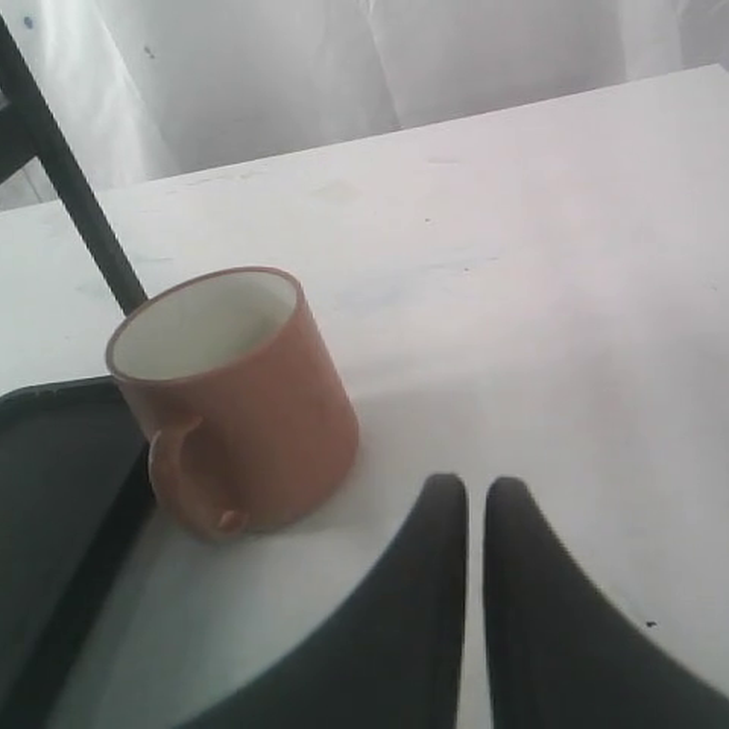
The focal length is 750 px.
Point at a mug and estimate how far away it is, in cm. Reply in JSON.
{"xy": [222, 368], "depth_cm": 29.3}
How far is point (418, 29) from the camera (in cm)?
77.1
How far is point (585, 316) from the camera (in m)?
0.430
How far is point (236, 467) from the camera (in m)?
0.317
